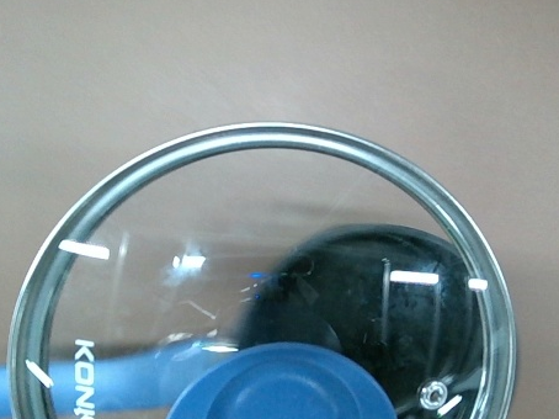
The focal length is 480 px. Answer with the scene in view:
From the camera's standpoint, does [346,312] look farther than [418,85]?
No

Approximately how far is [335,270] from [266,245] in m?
0.149

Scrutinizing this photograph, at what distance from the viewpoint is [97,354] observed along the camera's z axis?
28.6cm

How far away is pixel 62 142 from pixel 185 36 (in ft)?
0.375

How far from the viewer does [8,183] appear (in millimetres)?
358

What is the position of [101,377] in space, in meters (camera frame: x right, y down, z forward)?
(-0.095, 0.091, 0.259)

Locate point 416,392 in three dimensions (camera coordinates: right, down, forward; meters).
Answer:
(0.057, 0.076, 0.189)

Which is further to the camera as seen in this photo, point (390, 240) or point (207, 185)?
point (207, 185)

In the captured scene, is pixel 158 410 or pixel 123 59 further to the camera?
pixel 123 59

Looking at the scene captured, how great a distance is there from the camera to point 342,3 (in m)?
0.343

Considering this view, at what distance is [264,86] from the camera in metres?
0.347

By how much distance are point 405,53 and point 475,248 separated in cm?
20.8

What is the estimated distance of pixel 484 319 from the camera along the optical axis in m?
0.180

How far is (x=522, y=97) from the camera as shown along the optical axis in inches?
13.31

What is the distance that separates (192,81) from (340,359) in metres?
0.269

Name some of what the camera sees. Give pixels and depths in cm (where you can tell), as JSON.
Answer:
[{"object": "pot", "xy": [382, 302], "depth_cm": 19.7}, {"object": "lid glass", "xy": [234, 191]}]

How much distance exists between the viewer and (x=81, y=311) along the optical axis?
29.4 cm

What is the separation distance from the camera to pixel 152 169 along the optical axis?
0.179m
